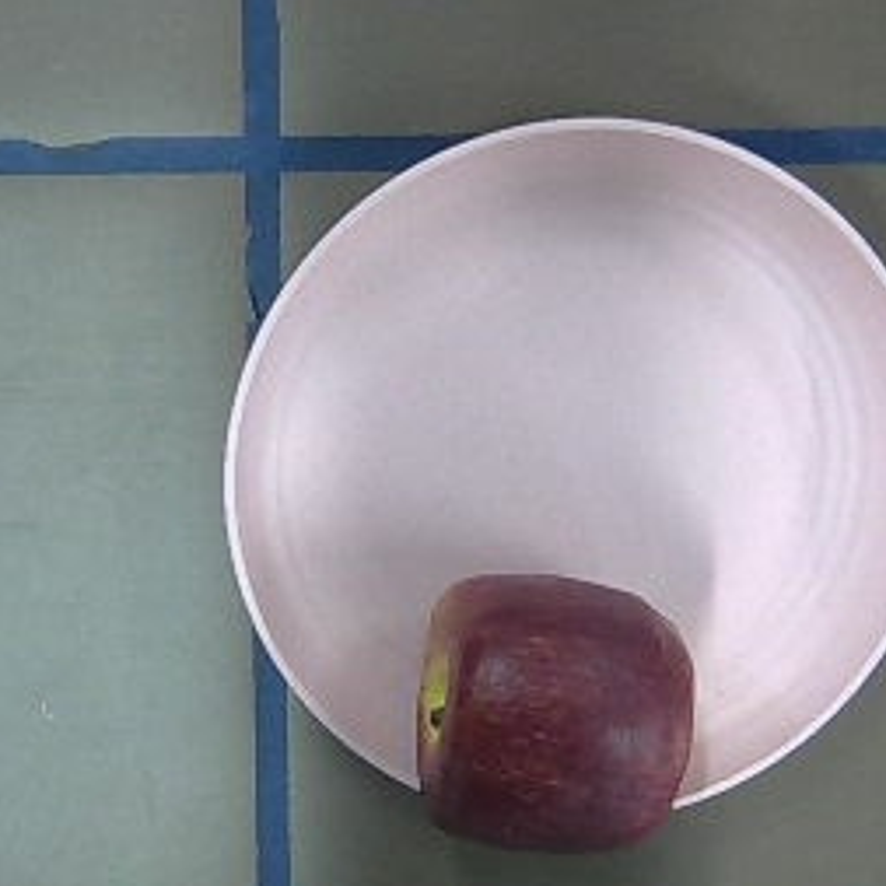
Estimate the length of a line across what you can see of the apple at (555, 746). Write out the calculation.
Actual size ~ 7.0 cm
Edge pixels: (549, 849), (566, 579)
Size in pixels = sqrt((566 - 549)**2 + (849 - 579)**2) = 271 px
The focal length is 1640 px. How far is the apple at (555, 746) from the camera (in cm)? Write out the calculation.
Depth = focal length * actual size / size in pixels = 1640 * 7.0 / 271 = 42.4 cm
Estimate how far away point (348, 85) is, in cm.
45.3
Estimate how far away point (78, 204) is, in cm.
45.8
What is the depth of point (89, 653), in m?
0.487
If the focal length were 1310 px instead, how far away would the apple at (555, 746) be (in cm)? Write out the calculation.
Depth = focal length * actual size / size in pixels = 1310 * 7.0 / 271 = 33.8 cm
